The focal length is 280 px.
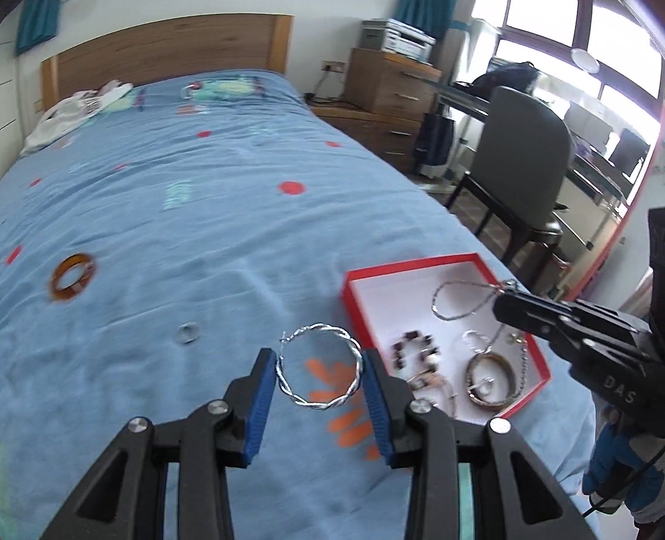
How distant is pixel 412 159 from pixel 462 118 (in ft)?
1.647

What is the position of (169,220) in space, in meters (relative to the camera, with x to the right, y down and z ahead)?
(-0.236, -0.075, 0.346)

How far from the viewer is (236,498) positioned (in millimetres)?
145

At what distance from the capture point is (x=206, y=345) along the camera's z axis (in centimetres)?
23.0

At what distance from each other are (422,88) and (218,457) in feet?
6.433

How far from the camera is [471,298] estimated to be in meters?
0.340

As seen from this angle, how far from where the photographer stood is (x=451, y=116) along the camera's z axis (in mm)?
1521

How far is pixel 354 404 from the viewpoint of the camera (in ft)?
0.728

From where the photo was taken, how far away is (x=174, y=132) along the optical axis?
0.625 meters

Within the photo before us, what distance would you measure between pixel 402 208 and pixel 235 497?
47.9 cm

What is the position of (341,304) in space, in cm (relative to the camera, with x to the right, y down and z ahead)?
(1.0, 3.7, 30.0)

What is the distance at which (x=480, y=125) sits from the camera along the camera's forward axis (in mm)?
1468

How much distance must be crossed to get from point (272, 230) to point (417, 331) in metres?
0.228

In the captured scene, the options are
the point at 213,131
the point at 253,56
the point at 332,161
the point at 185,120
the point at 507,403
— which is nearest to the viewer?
the point at 507,403

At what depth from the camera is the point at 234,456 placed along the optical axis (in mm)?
61

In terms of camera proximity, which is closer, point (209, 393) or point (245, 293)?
point (209, 393)

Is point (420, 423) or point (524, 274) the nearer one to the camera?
point (420, 423)

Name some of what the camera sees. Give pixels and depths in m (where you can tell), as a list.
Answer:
- twisted silver hoop bangle [297,397]
- small silver ring [188,333]
- wide bangle [492,383]
- chair [521,160]: 0.756 m
- dark beaded bracelet [413,351]
- amber bangle [73,277]
